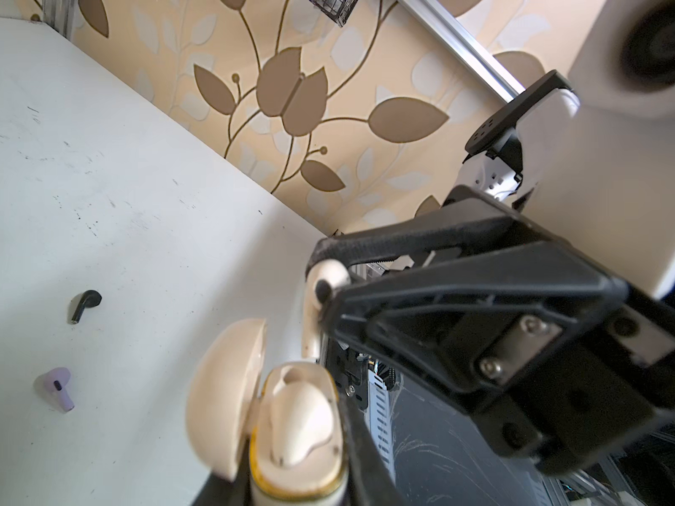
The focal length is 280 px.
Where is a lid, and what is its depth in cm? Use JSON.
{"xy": [217, 440], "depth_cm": 6.1}
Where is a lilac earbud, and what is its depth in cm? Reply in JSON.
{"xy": [57, 376], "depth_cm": 22.1}
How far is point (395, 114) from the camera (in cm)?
57.4
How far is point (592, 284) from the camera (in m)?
0.082
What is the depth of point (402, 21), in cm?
50.2
